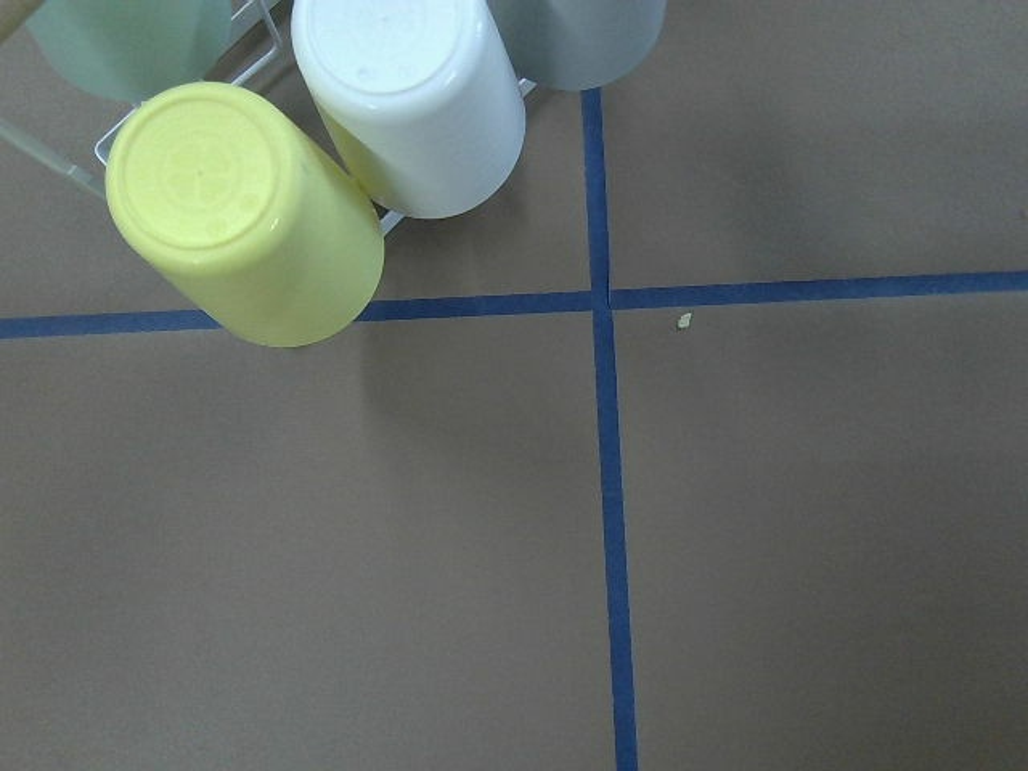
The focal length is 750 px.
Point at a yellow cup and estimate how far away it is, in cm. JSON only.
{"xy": [222, 196], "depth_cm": 20.7}
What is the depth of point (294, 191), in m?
0.211
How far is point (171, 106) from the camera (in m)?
0.209
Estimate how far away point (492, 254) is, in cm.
36.4
